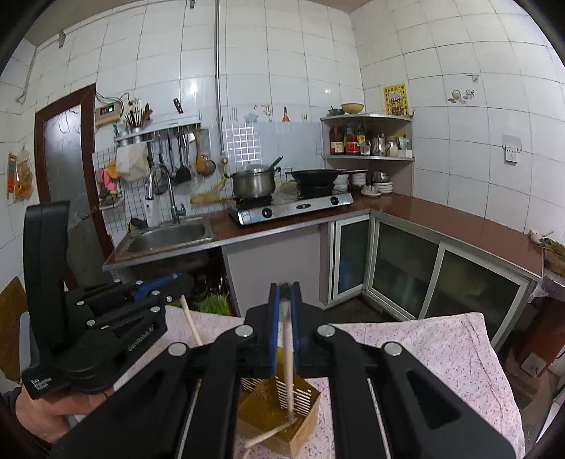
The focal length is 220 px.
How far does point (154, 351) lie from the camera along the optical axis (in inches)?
14.60

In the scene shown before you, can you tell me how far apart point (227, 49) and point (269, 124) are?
712mm

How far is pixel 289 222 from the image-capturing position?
3.712ft

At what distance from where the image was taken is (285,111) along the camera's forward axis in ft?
4.897

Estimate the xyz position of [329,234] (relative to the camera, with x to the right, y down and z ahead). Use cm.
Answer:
(26.7, 1.6, 123.7)

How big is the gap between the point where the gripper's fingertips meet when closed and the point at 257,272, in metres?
1.061

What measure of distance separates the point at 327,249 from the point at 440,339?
956 millimetres

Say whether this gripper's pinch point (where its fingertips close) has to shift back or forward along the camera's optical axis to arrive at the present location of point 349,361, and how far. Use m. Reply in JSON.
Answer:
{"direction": "back", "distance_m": 0.070}

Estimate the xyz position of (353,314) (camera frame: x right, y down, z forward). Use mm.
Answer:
(504, 595, 1424)

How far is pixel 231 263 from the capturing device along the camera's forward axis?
1.063 m

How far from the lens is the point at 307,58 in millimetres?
1398

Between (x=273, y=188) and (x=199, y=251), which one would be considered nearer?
(x=199, y=251)

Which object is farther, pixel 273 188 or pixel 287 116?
pixel 287 116

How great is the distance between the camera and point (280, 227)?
1.075m

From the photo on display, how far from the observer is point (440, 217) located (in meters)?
1.057

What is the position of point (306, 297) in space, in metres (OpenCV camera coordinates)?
(0.156, 0.441, 1.403)

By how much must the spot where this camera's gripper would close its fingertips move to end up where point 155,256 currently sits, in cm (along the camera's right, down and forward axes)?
(-58.0, 7.8, 73.7)

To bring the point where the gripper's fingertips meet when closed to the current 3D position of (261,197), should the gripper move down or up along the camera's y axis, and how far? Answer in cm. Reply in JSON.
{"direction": "up", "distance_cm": 22.9}

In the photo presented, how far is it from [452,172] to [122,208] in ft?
7.692

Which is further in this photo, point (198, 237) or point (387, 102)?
point (387, 102)

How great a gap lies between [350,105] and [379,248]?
107.2 centimetres

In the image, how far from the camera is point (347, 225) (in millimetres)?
1269

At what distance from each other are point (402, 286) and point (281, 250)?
2.642 feet

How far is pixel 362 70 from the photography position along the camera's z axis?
5.221ft

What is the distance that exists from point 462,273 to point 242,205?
4.003 feet
